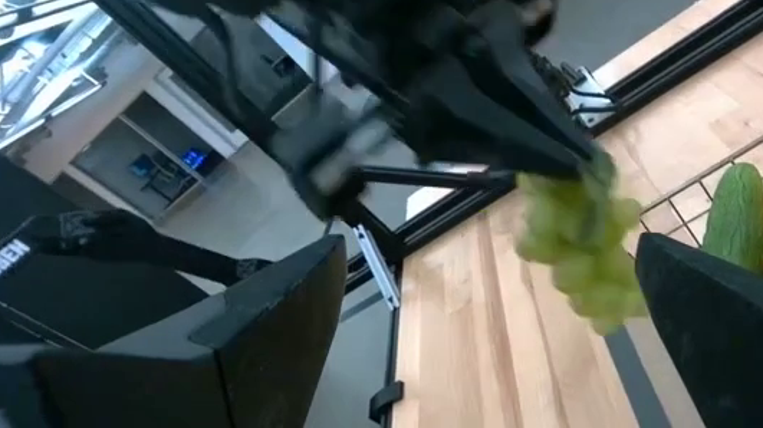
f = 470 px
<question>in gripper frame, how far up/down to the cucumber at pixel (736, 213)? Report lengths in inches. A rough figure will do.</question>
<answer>down: 4 inches</answer>
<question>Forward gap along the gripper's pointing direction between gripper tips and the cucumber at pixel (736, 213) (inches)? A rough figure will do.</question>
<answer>roughly 9 inches</answer>
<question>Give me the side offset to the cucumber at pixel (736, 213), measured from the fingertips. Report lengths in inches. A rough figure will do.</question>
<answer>right: 8 inches</answer>
